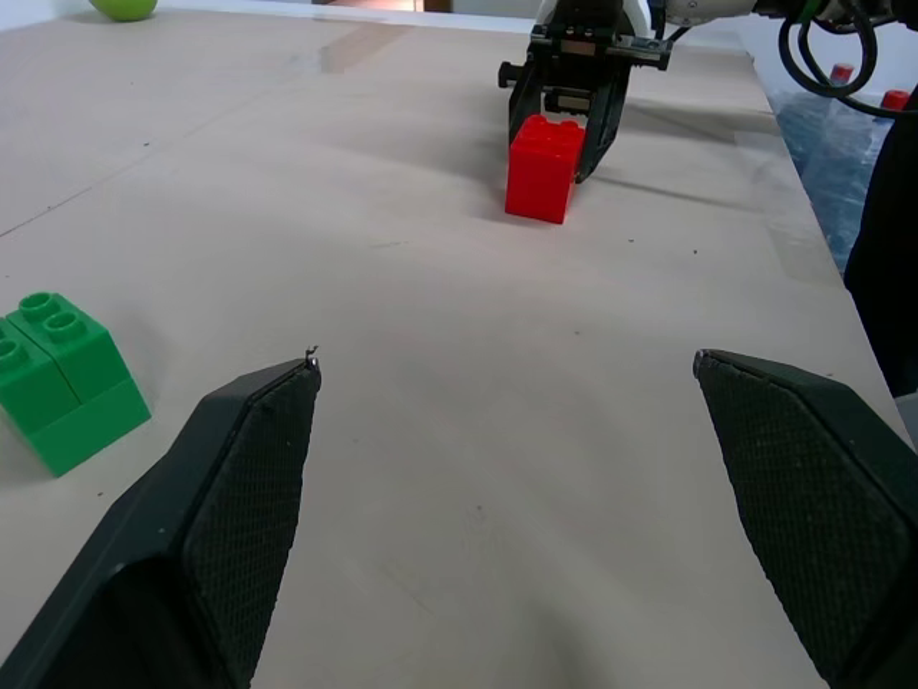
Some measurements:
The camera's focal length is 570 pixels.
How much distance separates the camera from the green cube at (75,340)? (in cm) Roughly 15.6 centimeters from the viewpoint.
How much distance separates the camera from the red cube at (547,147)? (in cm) Roughly 26.5 centimeters from the viewpoint.
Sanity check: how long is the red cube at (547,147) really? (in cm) That's around 4.7 centimeters.
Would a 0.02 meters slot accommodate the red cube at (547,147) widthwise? Nope
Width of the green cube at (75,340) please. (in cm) My estimate is 1.5 centimeters.
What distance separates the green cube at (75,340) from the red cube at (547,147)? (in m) It's about 0.205 meters.
